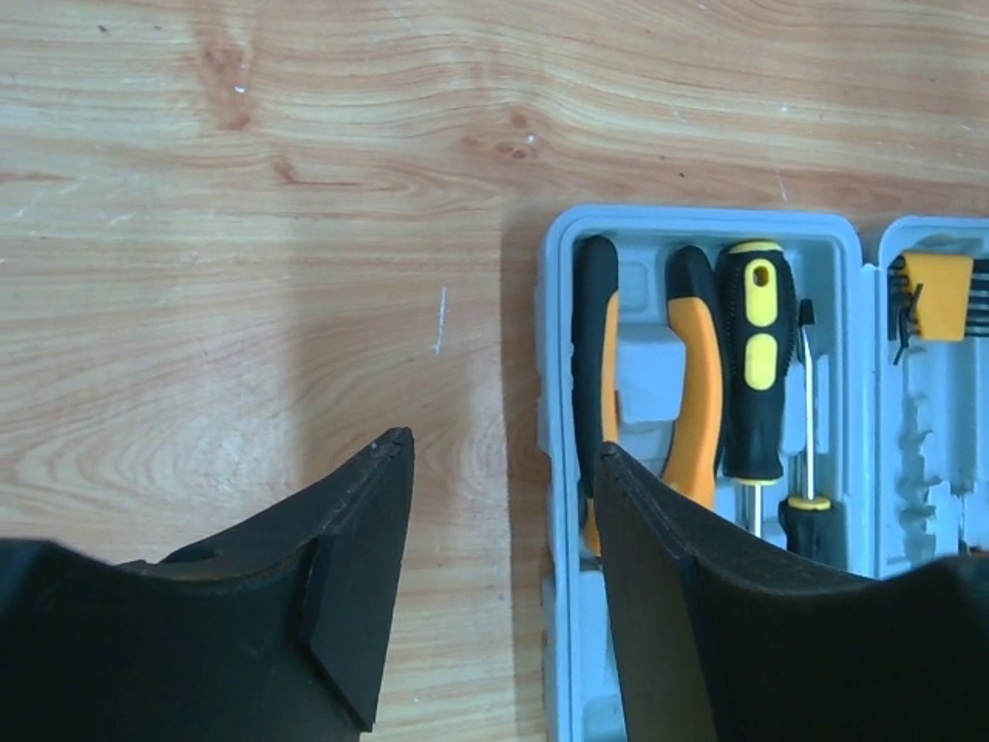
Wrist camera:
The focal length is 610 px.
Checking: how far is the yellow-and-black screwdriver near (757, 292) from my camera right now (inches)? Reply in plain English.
The camera is 7.9 in from the yellow-and-black screwdriver near (757, 292).

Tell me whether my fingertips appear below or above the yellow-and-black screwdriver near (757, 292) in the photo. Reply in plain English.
The fingertips appear below the yellow-and-black screwdriver near (757, 292) in the photo.

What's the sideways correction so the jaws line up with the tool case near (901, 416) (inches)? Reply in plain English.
It's 6.4 in right.

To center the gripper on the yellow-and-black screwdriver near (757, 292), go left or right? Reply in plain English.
Right.

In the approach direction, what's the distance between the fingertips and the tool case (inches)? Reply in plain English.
About 2.6 in.

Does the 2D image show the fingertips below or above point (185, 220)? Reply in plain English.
In the 2D image, the fingertips are below point (185, 220).

